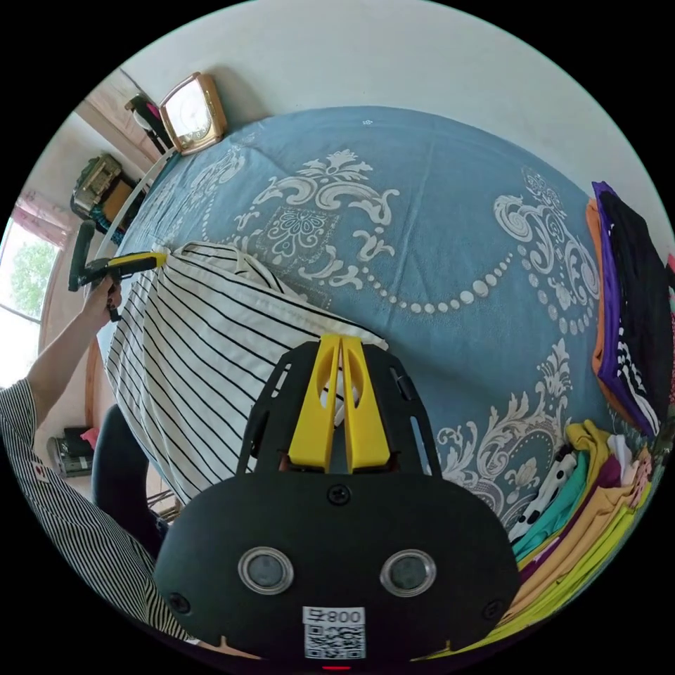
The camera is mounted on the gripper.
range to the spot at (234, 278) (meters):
0.36
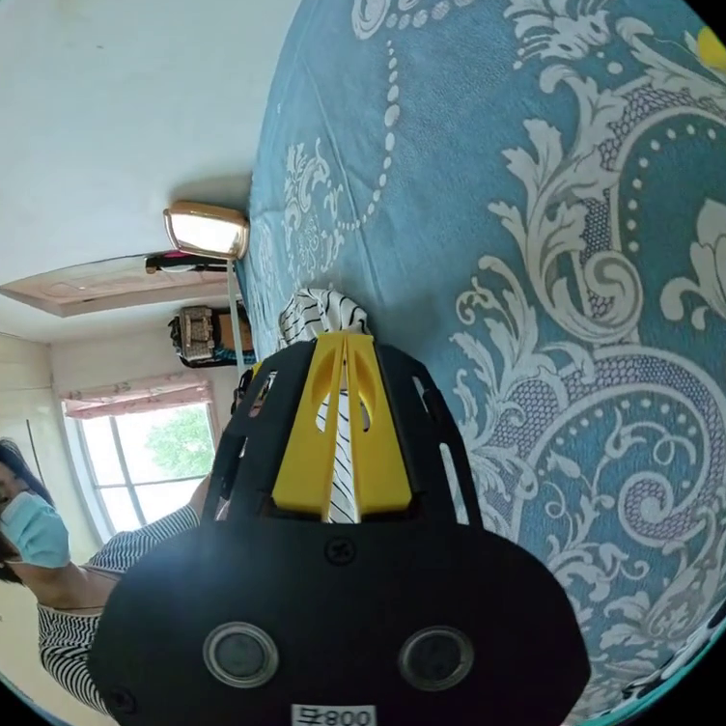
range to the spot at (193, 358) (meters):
3.43
